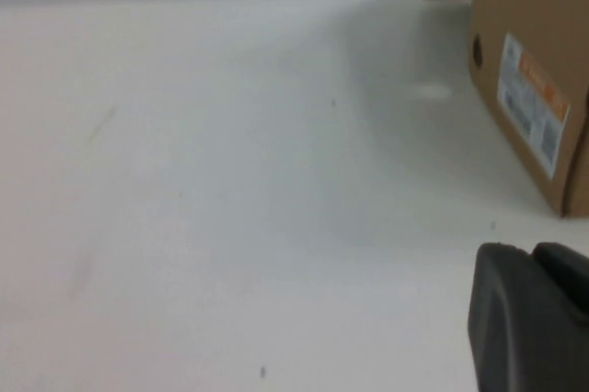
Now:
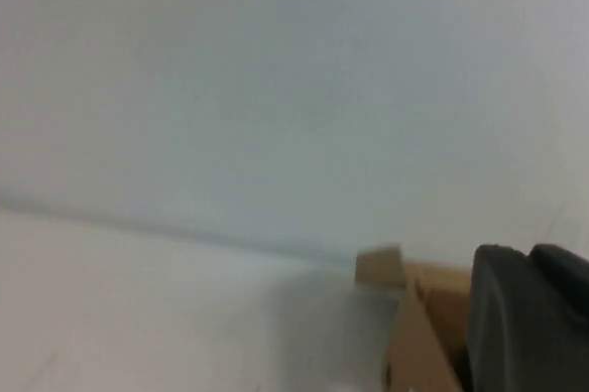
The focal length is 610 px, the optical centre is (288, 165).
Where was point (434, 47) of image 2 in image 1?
out of view
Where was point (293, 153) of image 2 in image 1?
out of view
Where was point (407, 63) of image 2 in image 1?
out of view
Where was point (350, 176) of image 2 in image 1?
out of view
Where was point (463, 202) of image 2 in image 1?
out of view
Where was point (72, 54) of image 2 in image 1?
out of view
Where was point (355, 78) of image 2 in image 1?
out of view
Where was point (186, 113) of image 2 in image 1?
out of view
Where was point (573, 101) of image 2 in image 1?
out of view
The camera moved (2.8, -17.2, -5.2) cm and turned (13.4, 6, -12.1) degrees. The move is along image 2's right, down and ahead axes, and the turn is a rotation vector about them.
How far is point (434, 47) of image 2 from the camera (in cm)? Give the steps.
In image 1: out of view, so can't triangulate
Estimated depth ≈ 70.5 cm
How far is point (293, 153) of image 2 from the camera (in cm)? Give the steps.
In image 1: out of view, so can't triangulate
Estimated depth ≈ 77.0 cm
